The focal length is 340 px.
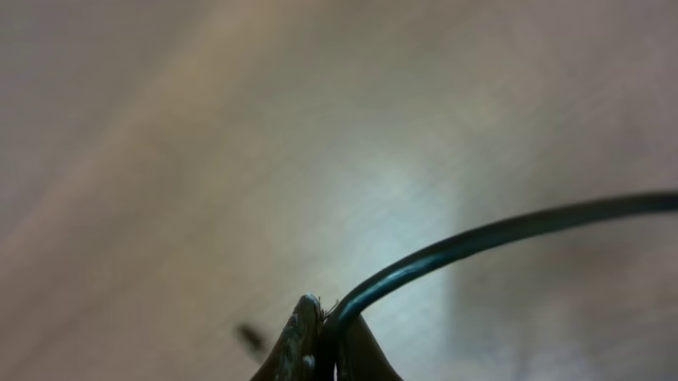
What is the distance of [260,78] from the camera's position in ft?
1.033

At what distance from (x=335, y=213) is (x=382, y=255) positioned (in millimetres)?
50

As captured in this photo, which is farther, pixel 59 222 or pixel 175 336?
pixel 59 222

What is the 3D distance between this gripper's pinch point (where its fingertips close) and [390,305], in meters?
0.173

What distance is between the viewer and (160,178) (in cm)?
34.7

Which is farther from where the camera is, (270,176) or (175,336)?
(175,336)

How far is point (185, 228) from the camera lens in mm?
329

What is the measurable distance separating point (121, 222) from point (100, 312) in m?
0.098

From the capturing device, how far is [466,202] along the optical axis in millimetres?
243

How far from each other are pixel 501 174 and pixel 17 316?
0.545 meters

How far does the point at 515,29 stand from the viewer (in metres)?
0.242

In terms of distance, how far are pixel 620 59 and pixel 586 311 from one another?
16.2cm

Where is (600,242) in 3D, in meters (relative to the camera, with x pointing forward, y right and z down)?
(0.213, 0.165, 0.034)

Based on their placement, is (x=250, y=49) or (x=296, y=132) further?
(x=250, y=49)

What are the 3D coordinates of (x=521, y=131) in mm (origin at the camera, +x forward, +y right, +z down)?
(235, 128, -39)

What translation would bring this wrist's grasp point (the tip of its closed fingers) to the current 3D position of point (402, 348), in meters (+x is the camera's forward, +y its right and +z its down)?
(0.154, 0.048, 0.081)

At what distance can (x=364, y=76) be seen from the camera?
27.9 cm

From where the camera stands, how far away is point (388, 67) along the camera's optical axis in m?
0.273

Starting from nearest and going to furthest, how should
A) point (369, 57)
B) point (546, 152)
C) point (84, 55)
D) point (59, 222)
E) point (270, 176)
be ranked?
point (546, 152) → point (369, 57) → point (270, 176) → point (84, 55) → point (59, 222)

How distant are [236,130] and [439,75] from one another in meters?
0.183

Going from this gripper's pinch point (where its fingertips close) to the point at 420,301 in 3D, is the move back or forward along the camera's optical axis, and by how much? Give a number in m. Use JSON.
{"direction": "forward", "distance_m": 0.153}

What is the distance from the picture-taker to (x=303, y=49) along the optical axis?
302 mm

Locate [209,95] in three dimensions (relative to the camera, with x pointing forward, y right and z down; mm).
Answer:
(334, -124, -91)

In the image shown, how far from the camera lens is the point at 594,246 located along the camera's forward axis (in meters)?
0.214

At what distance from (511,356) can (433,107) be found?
0.588ft

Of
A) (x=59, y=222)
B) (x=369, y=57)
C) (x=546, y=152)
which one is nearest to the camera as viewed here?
(x=546, y=152)

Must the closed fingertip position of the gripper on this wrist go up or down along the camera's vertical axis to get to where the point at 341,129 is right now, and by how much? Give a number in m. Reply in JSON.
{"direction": "up", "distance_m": 0.083}
